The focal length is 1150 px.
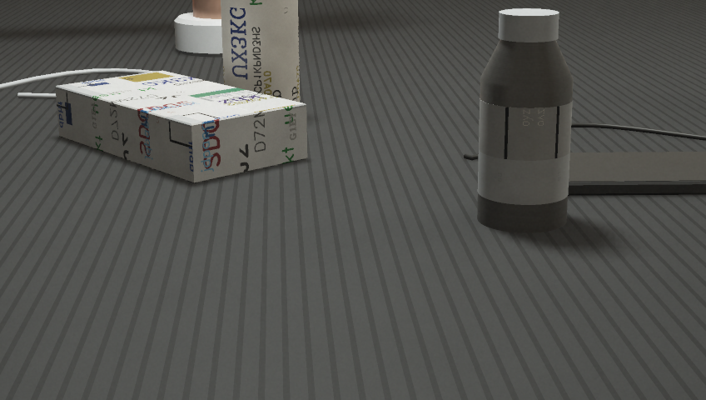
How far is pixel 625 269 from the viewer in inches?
21.07

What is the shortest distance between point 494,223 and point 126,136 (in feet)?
0.860

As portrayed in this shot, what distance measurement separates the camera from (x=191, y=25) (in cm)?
112.2

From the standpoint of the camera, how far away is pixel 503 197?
587 mm

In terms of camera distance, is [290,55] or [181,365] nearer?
[181,365]

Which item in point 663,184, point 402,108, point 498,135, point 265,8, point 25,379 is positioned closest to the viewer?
point 25,379

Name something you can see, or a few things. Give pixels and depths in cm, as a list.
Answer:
- bottle [524,126]: 57.3 cm
- box [183,124]: 67.9 cm

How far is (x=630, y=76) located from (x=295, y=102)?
40.0cm

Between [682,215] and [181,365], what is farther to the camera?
[682,215]

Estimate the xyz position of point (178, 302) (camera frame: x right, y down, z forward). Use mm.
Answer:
(-76, 44, 500)

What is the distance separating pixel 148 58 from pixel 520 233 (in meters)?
0.624

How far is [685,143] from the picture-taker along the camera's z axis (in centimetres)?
77.0

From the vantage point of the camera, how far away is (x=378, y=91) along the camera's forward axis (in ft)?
3.129

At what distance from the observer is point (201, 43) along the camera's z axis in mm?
1122

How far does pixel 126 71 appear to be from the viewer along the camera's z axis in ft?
3.406

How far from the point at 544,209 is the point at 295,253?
0.130 metres

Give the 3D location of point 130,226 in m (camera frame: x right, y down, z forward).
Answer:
(-0.117, 0.014, 0.605)

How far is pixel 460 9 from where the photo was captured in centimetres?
147.0
